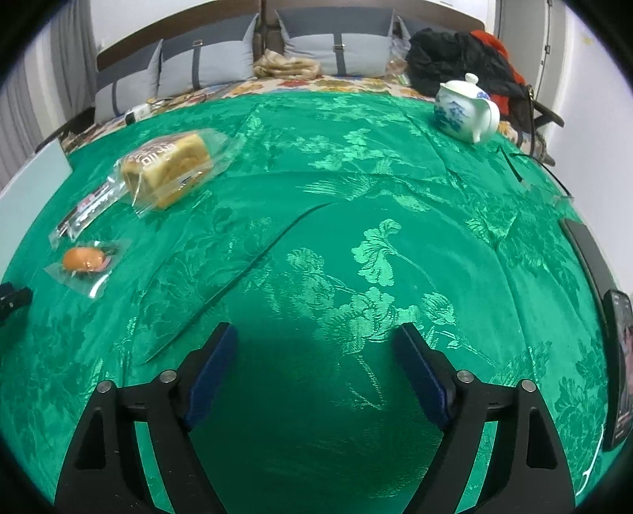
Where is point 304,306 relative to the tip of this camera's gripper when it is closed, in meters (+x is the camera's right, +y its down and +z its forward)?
(-0.006, -0.012, 0.000)

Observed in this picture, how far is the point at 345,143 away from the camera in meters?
0.246

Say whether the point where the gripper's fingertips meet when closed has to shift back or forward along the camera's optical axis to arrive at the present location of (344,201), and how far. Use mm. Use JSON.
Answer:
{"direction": "forward", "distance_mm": 52}

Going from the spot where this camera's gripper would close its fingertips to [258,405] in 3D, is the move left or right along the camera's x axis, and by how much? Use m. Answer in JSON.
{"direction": "left", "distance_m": 0.027}

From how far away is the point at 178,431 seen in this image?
46 millimetres

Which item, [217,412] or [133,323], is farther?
[133,323]

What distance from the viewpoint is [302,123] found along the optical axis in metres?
0.288

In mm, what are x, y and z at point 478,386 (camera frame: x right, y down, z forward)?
(57, 43, 62)

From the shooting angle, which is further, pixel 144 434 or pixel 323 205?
pixel 323 205

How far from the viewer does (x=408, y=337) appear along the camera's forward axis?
99mm

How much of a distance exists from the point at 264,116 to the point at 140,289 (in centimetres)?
30.3

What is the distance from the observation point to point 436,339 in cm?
11.4

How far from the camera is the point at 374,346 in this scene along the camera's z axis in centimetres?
11.5

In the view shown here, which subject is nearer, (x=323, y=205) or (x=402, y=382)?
(x=402, y=382)

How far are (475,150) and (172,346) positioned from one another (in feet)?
1.306

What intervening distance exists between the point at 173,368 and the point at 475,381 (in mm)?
138

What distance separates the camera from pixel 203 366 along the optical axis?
0.077 metres

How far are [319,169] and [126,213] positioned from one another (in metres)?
0.196

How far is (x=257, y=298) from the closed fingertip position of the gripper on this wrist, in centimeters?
3.6

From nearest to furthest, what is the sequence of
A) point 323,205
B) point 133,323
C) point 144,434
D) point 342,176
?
point 144,434, point 133,323, point 323,205, point 342,176

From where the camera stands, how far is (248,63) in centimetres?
86.9

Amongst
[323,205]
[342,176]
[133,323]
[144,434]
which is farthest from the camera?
[342,176]

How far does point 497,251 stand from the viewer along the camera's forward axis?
14.9 centimetres

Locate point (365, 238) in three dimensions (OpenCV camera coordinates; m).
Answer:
(0.034, -0.015, 0.158)

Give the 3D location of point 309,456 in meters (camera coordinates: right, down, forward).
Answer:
(-0.002, 0.085, 0.082)

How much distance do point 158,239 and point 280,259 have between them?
0.103m

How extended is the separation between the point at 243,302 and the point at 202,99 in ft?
3.154
